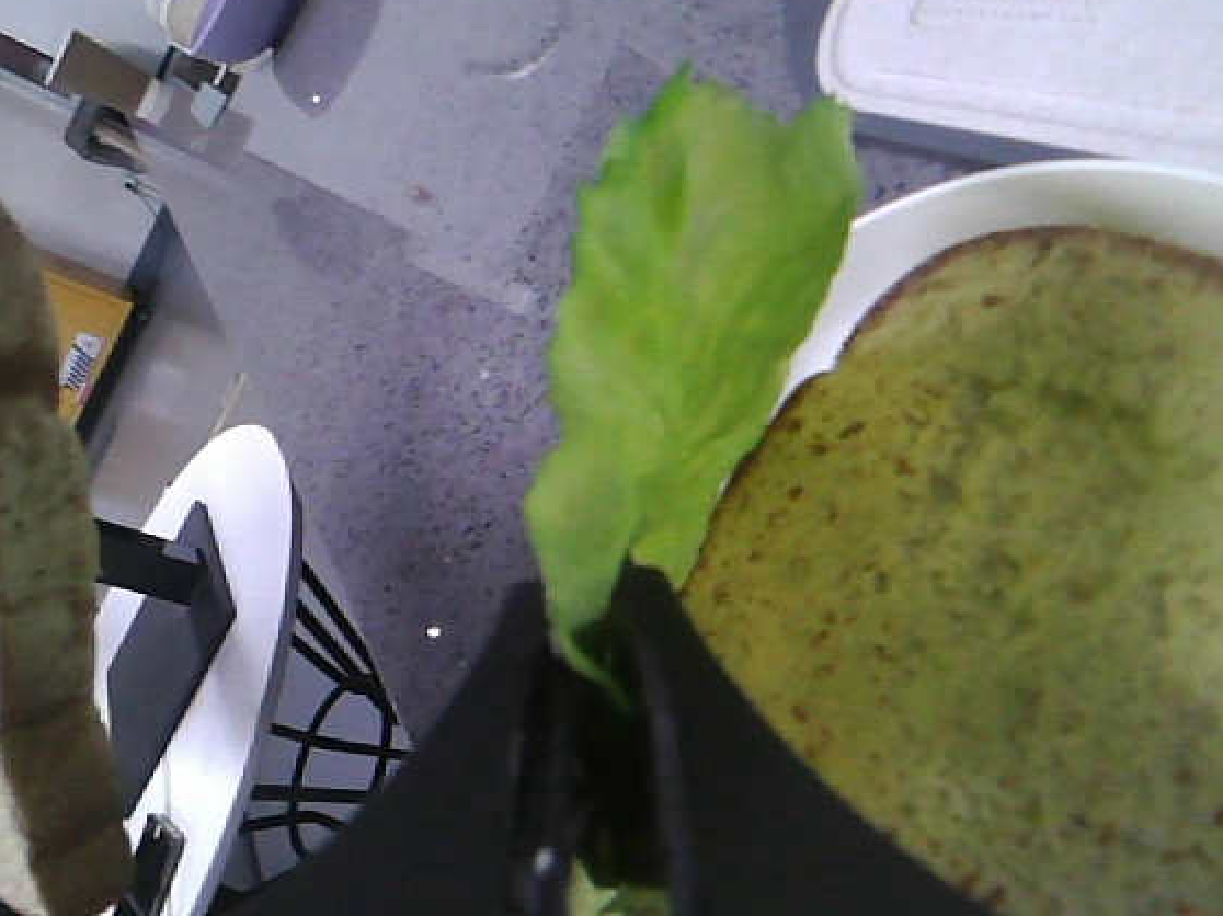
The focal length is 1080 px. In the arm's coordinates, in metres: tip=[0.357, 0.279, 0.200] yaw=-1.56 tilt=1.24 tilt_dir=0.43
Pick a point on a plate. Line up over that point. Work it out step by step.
Plate: pixel (1206, 213)
Going straight down, the gripper lands at: (938, 779)
Error right in the picture: about 0.059 m
Error up in the picture: about 0.062 m
Picture right, in the arm's axes = (cos(yaw), sin(yaw)) = (cos(-1.56), sin(-1.56)) = (0.011, -1.000)
Picture up, in the arm's axes = (-sin(yaw), cos(yaw)) = (1.000, 0.011)
Move = error right * picture right + error up * picture up = 0.059 * (0.011, -1.000) + 0.062 * (1.000, 0.011) = (0.063, -0.058) m
Target = tip + move = (0.357, 0.279) + (0.063, -0.058) = (0.420, 0.221) m
Distance to move = sqrt(0.063^2 + (-0.058)^2) = 0.086 m
Already lined up (within 0.02 m)? 0.086 >= 0.02, so no
